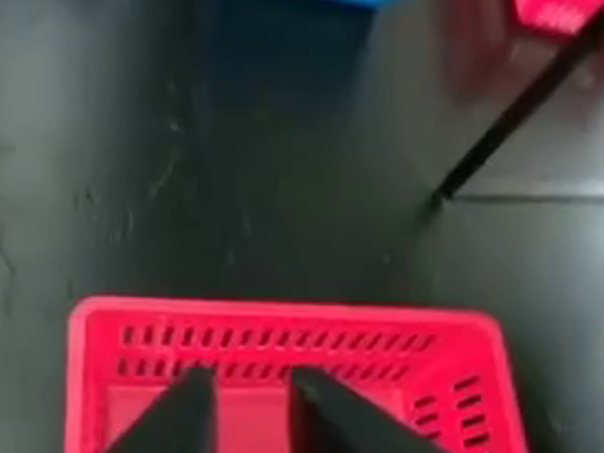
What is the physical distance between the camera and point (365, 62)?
1.324 feet

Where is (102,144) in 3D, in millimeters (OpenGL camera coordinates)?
(-93, 38, -327)

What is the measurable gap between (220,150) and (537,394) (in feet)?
0.595

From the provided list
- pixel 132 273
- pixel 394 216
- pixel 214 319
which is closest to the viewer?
pixel 214 319

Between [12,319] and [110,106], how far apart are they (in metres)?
0.118

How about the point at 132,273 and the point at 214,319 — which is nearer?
the point at 214,319

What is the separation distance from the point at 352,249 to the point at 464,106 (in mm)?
120

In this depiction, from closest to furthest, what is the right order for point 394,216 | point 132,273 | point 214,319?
point 214,319
point 132,273
point 394,216

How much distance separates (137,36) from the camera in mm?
366

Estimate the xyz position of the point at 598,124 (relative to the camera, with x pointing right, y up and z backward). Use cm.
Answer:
(16.3, 5.6, -43.2)

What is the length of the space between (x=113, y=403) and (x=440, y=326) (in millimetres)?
128

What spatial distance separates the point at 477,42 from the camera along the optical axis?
43.8 centimetres

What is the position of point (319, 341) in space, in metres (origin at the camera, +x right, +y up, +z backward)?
(0.006, -0.044, -0.271)

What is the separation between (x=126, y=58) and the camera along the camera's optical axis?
0.357m

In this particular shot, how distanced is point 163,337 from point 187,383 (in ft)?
0.534

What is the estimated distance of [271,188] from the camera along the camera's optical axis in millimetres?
343

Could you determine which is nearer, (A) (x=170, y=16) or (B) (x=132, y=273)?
(B) (x=132, y=273)

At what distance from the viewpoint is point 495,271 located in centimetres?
35.7

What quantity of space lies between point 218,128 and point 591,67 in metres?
0.239

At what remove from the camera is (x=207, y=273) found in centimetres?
30.9

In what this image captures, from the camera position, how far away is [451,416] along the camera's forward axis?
0.285m

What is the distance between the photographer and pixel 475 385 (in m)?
0.275

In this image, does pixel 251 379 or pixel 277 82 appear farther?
pixel 277 82
